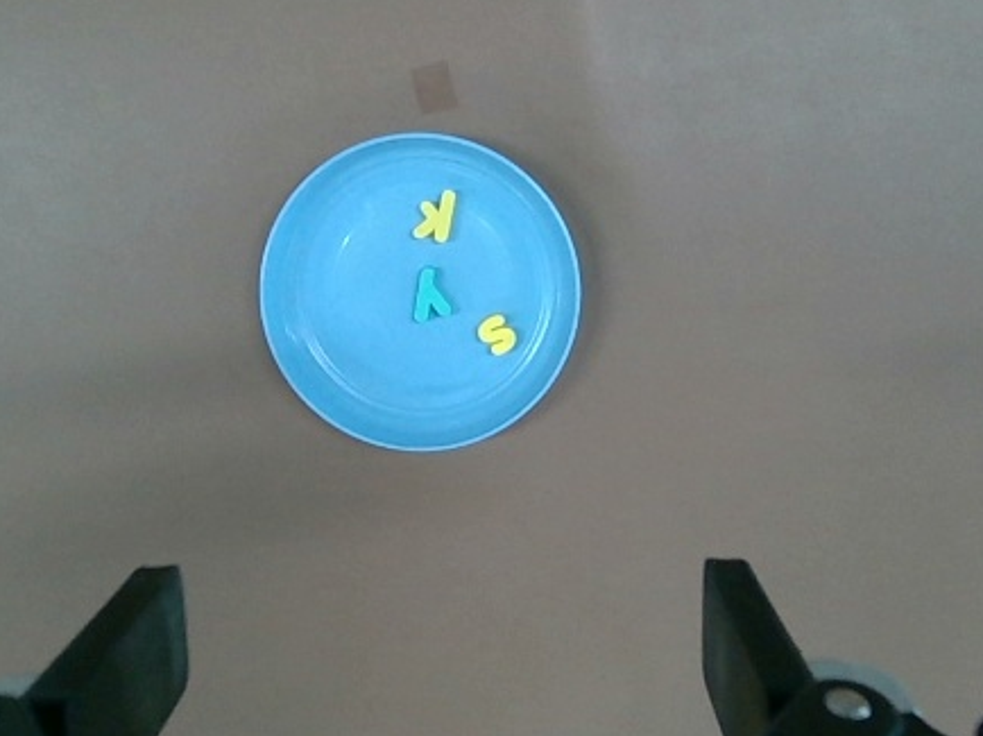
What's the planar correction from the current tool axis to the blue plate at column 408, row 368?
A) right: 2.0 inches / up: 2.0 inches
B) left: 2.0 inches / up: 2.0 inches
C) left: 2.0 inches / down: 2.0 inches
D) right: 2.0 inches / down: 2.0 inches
C

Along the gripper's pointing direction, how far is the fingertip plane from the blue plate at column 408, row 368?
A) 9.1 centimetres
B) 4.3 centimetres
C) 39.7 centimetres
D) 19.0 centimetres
C

